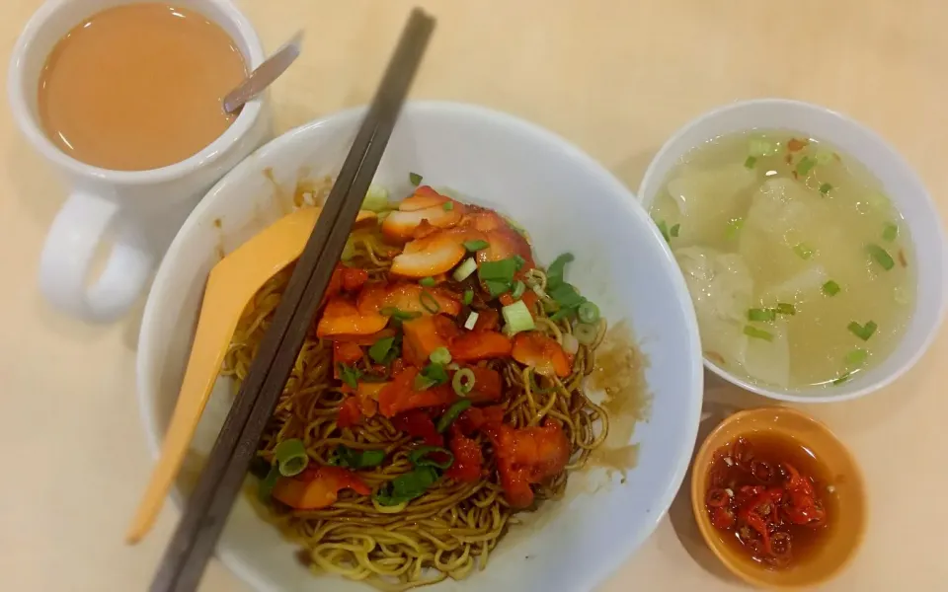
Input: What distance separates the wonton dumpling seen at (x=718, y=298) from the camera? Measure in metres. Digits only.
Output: 0.399
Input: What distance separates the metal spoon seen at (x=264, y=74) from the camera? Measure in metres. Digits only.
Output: 0.338
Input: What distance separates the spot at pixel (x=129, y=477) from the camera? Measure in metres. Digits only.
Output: 0.375
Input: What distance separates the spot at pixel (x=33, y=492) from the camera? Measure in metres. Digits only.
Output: 0.370
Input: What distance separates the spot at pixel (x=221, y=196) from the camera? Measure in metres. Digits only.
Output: 0.342
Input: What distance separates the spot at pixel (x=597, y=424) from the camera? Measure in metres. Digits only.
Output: 0.375
